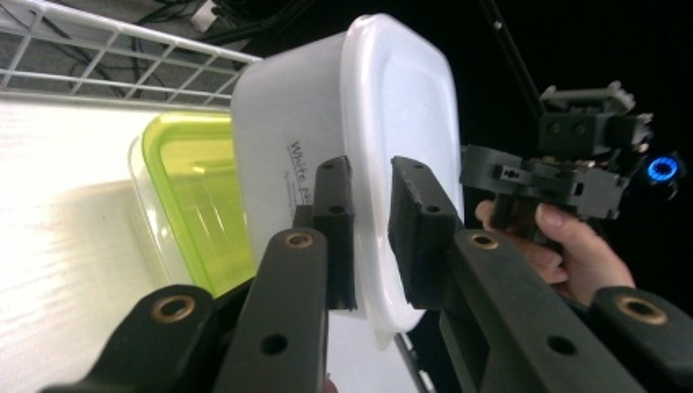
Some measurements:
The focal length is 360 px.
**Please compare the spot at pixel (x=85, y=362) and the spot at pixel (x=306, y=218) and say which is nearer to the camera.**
the spot at pixel (x=306, y=218)

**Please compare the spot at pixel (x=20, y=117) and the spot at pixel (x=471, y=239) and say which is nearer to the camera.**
the spot at pixel (x=471, y=239)

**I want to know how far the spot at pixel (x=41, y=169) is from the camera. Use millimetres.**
~151mm

